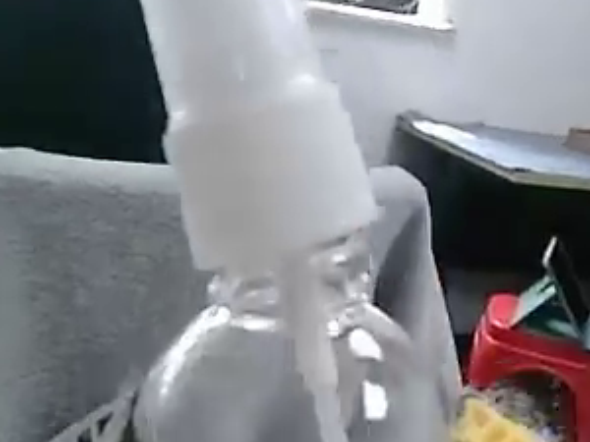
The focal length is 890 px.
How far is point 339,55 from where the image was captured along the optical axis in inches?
90.97

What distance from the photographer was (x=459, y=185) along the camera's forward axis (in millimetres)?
2266

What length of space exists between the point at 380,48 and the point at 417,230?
187.3 centimetres

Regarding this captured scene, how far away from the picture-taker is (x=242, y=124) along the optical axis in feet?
0.326

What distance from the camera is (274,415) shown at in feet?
0.346

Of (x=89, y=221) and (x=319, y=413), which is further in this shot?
(x=89, y=221)

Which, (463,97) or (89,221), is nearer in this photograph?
(89,221)

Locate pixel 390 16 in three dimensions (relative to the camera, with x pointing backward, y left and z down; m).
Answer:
(-2.346, -0.247, -0.532)

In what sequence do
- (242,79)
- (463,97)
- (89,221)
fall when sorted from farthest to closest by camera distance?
(463,97)
(89,221)
(242,79)

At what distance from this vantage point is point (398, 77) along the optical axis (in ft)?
7.798

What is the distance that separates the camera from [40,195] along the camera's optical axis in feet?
1.496

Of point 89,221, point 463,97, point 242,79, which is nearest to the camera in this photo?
point 242,79

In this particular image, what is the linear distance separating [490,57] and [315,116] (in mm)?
2444

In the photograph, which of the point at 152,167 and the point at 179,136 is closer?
the point at 179,136

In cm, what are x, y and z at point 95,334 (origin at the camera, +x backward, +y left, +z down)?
(-49.4, 11.3, 6.4)

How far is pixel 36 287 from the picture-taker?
0.472 metres

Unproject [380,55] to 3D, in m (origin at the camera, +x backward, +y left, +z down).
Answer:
(-2.346, -0.222, -0.431)

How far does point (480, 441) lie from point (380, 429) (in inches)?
0.58

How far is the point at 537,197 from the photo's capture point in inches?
86.82

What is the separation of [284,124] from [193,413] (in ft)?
0.125

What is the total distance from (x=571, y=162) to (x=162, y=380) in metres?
2.073

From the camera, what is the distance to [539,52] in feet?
8.168
